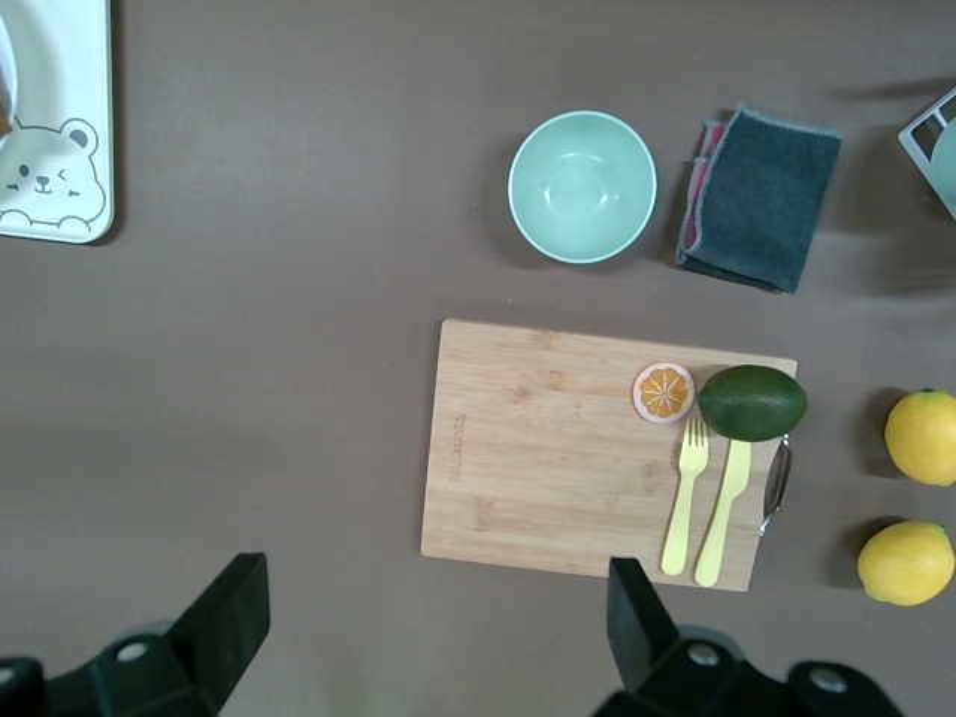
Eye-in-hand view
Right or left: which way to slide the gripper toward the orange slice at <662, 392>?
right

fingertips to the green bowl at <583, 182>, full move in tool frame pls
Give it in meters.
0.103 metres right, 0.175 metres up and 0.363 metres forward

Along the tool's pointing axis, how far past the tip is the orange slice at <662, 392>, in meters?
0.368 metres

